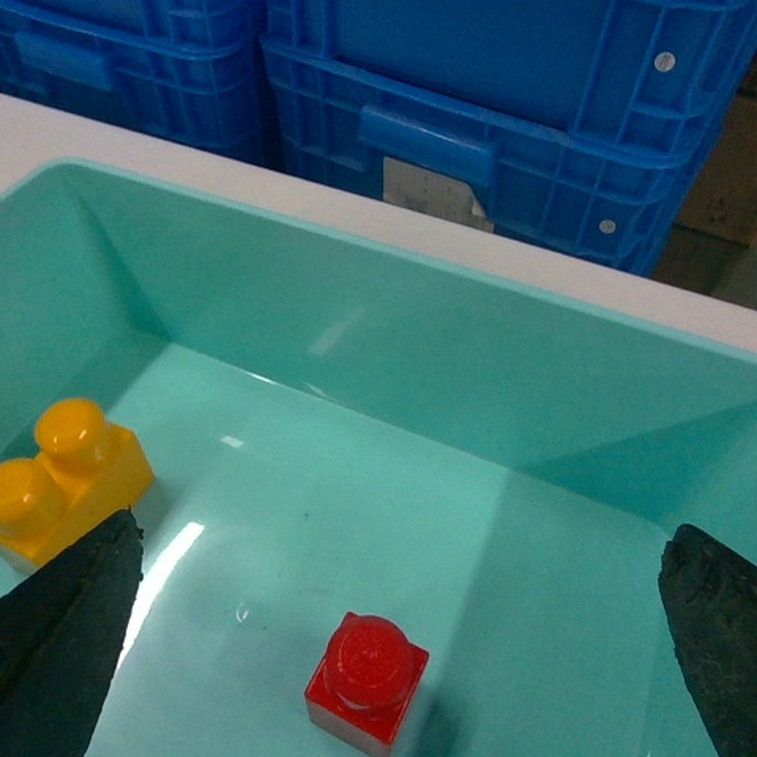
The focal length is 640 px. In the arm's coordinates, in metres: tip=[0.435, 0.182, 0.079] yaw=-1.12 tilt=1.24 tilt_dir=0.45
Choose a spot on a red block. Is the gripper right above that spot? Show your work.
Red block: at (363, 685)
Spot straight below the gripper: (376, 723)
Error right in the image ~ -0.004 m
Error up in the image ~ 0.008 m
Image right, in the arm's axes = (cos(yaw), sin(yaw)) = (cos(-1.12), sin(-1.12)) = (0.436, -0.900)
Image up, in the arm's axes = (-sin(yaw), cos(yaw)) = (0.900, 0.436)
Move = error right * image right + error up * image up = -0.004 * (0.436, -0.900) + 0.008 * (0.900, 0.436) = (0.005, 0.007) m
New position = tip + move = (0.435, 0.182) + (0.005, 0.007) = (0.440, 0.189) m
Length of the move = sqrt(0.005**2 + 0.007**2) = 0.009 m
Lined up (within 0.02 m)? 0.009 < 0.02, so yes
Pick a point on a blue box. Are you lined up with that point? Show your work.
Blue box: at (563, 193)
Spot straight below the gripper: (376, 723)
Error right in the image ~ 0.133 m
Error up in the image ~ 0.327 m
Image right, in the arm's axes = (cos(yaw), sin(yaw)) = (cos(-1.12), sin(-1.12)) = (0.436, -0.900)
Image up, in the arm's axes = (-sin(yaw), cos(yaw)) = (0.900, 0.436)
Move = error right * image right + error up * image up = 0.133 * (0.436, -0.900) + 0.327 * (0.900, 0.436) = (0.352, 0.023) m
New position = tip + move = (0.435, 0.182) + (0.352, 0.023) = (0.787, 0.205) m
Length of the move = sqrt(0.352**2 + 0.023**2) = 0.353 m
Lined up (within 0.02 m)? 0.353 >= 0.02, so no
